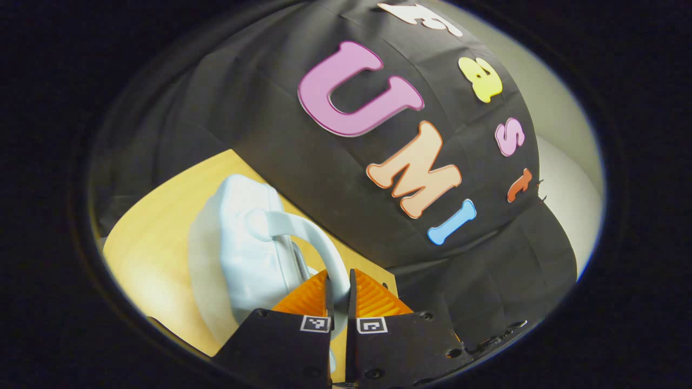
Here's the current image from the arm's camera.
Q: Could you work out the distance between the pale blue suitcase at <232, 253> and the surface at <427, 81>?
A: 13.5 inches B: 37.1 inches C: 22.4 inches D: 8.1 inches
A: C
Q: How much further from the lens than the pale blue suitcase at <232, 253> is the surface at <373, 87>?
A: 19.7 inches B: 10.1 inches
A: B
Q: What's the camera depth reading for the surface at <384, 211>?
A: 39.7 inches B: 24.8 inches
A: B
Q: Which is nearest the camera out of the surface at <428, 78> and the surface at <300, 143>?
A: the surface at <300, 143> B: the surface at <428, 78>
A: B
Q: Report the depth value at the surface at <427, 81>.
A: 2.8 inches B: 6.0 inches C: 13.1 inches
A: C
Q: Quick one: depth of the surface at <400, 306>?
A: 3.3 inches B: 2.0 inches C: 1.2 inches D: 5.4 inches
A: A
